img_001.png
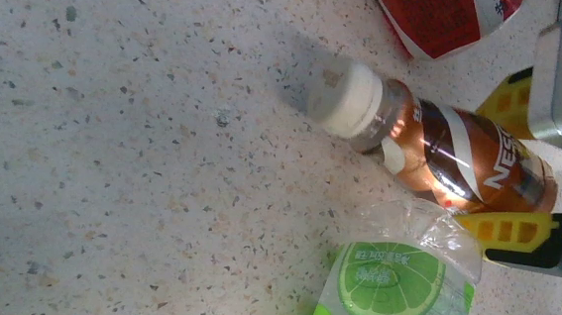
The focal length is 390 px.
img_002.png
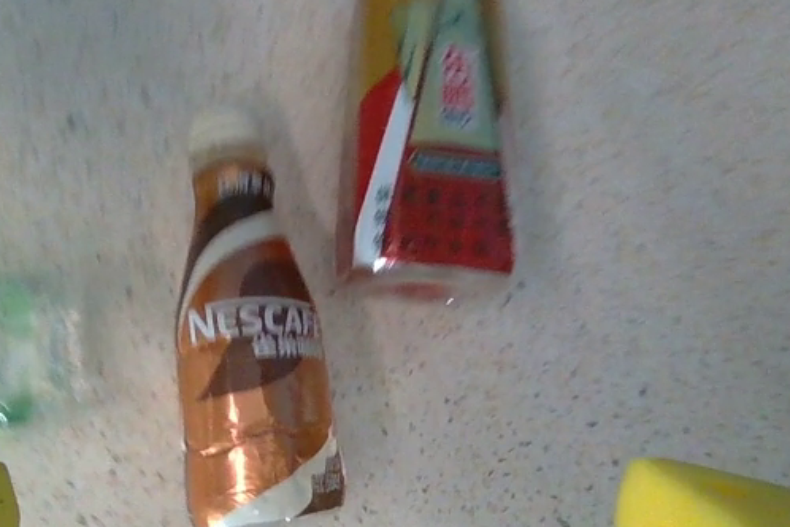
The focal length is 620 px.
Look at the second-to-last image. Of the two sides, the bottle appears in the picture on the right.
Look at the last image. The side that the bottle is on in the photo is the left.
